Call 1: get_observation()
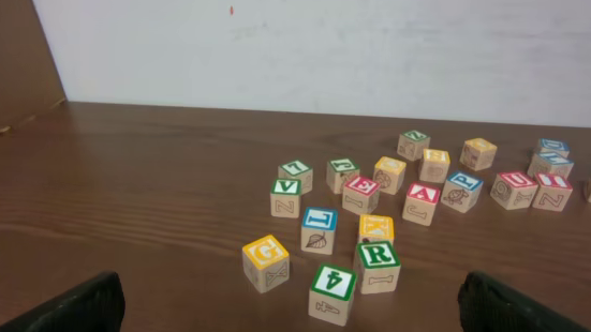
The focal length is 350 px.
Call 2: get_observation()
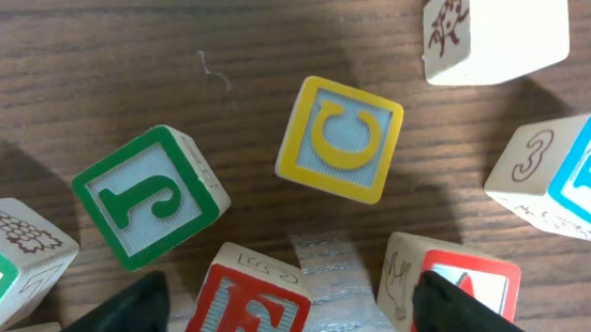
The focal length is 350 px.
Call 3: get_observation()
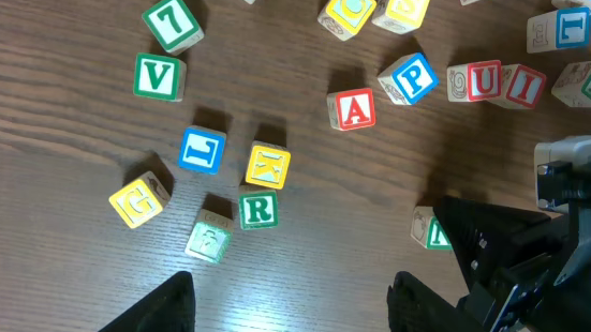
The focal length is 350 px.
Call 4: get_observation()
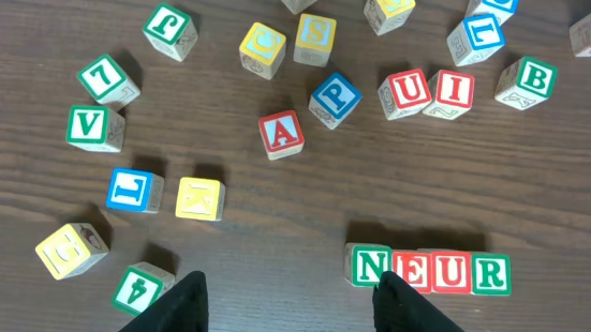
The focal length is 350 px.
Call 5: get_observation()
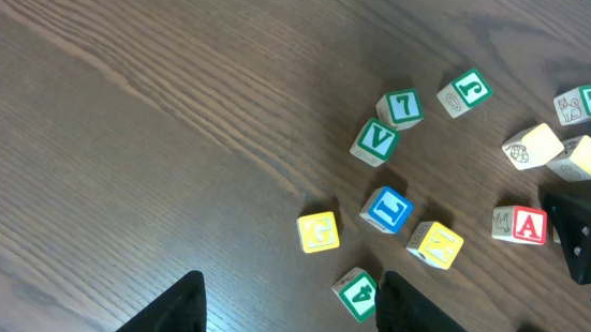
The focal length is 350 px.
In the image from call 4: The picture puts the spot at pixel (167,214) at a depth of 28.6cm.
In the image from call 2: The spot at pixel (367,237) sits 12.7cm from the camera.
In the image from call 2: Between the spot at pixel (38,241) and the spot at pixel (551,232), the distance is 17.9cm.
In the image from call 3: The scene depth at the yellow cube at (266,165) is 27.0cm.
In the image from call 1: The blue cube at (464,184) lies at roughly 37.7cm from the camera.
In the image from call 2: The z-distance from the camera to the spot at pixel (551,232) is 13.4cm.
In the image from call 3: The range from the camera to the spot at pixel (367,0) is 25.9cm.
